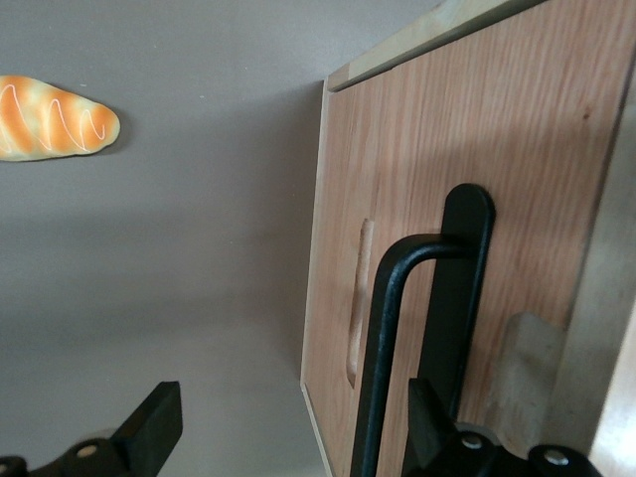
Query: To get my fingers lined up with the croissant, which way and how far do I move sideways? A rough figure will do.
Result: 20cm left
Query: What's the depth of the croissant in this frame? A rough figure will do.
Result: roughly 30cm
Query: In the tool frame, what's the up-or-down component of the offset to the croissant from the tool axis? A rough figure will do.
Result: 13cm up
